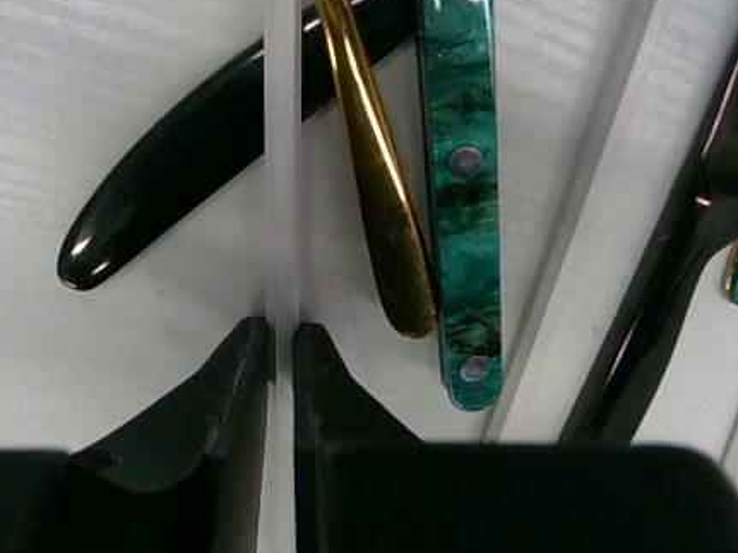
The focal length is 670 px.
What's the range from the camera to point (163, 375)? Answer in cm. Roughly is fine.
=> Approximately 15 centimetres.
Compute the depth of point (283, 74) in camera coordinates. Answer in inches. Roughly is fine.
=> Approximately 5 inches.
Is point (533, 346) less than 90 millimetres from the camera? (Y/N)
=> N.
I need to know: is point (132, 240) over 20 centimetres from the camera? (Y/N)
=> N.
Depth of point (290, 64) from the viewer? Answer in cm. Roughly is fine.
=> Approximately 12 centimetres.
